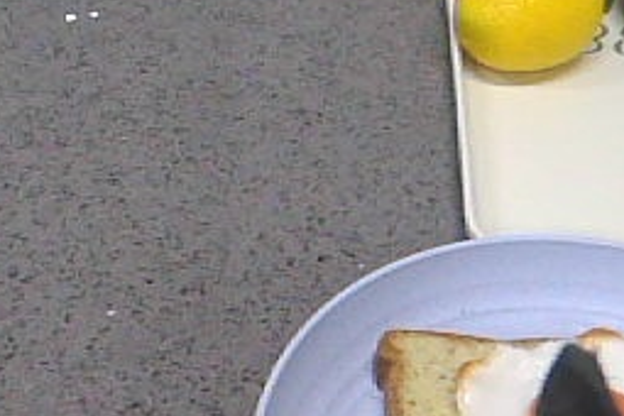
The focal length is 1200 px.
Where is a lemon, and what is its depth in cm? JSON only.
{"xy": [532, 1], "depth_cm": 53.9}
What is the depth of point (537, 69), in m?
0.562
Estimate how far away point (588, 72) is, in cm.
57.6
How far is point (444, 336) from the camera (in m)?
0.405
